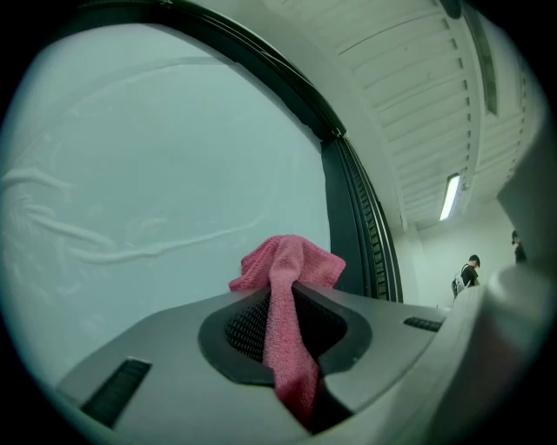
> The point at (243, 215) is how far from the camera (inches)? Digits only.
5.0
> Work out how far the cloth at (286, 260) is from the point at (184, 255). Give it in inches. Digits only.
3.2
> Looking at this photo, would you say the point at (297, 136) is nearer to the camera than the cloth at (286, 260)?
no
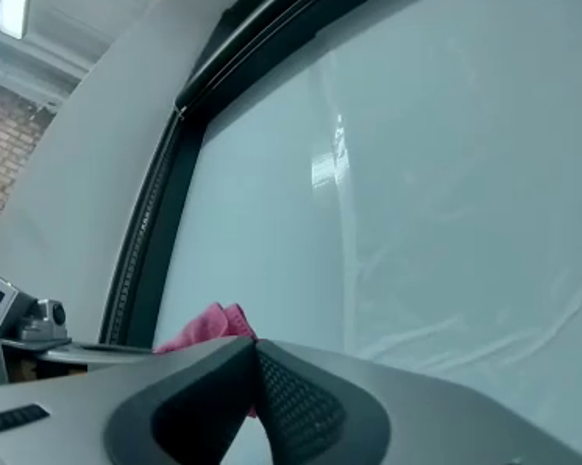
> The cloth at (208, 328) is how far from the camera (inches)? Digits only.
5.9
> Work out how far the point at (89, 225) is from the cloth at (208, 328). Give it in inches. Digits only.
18.3
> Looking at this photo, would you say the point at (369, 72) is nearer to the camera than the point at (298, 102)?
yes
